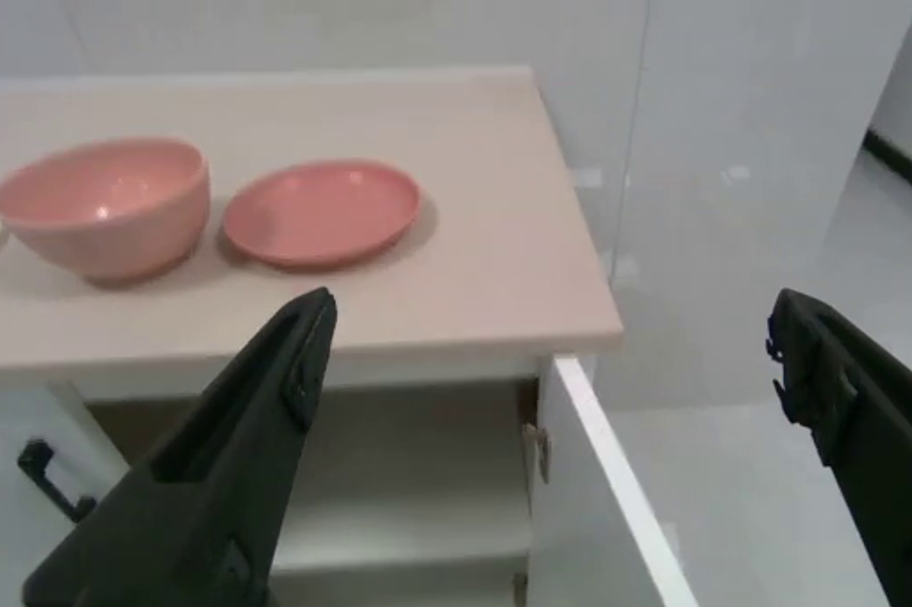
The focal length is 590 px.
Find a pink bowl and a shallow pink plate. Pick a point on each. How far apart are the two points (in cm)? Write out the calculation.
Pink bowl: at (138, 175), depth ≈ 49.2 cm
Shallow pink plate: at (329, 211), depth ≈ 52.5 cm
Difference in the image plane ≈ 15.4 cm
Depth difference = 52.5 − 49.2 = 3.3 cm
Straight-line distance = √(difference in the image plane² + depth difference²) = √(15.4² + 3.3²) = 15.7 cm
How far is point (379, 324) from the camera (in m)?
0.41
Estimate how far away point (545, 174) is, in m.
0.57
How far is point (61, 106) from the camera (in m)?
0.73
